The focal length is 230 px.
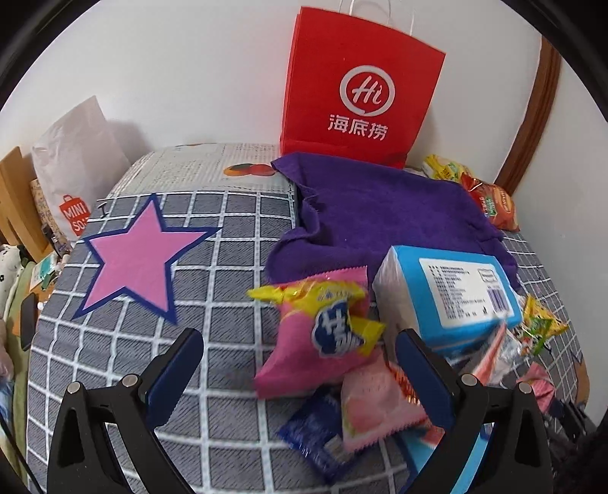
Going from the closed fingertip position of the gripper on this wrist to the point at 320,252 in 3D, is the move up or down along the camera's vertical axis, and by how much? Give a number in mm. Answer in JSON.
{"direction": "up", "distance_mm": 44}

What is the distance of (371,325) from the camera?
155 millimetres

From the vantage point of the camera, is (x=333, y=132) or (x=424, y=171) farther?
(x=424, y=171)

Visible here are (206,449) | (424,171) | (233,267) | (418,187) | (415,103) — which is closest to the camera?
(206,449)

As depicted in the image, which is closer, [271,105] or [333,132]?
[333,132]

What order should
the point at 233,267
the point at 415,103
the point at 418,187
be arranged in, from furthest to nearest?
the point at 418,187 → the point at 415,103 → the point at 233,267

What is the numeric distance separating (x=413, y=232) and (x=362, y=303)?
0.188 m

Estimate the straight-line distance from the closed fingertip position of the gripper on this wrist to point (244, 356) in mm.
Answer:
63

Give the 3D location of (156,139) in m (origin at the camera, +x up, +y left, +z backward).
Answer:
(0.260, 0.298, -0.370)

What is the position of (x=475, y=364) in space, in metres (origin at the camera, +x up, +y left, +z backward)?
(-0.082, -0.144, -0.137)

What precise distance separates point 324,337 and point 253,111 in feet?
1.395

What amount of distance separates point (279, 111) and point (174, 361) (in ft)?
1.462

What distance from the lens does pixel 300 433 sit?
0.406ft

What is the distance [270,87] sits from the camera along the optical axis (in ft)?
1.102

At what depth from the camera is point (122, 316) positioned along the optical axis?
0.161m

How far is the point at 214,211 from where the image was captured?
26.2 centimetres

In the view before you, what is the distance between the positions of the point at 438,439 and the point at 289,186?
1.120 feet

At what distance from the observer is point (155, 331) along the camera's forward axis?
0.527ft

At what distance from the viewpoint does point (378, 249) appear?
255 mm

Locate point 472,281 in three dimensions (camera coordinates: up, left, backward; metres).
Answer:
(-0.016, -0.157, -0.168)

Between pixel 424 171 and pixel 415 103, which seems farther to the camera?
pixel 424 171

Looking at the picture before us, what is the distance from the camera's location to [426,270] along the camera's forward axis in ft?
0.552

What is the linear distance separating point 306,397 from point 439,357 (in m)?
0.107

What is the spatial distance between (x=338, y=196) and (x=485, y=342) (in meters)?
0.257

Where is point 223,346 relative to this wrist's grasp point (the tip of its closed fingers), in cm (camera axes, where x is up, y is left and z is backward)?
(-2.9, 5.8, -3.5)

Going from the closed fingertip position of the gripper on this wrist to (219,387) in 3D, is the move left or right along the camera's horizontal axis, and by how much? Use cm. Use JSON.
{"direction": "left", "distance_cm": 5.8}

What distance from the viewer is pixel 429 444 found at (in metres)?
0.117
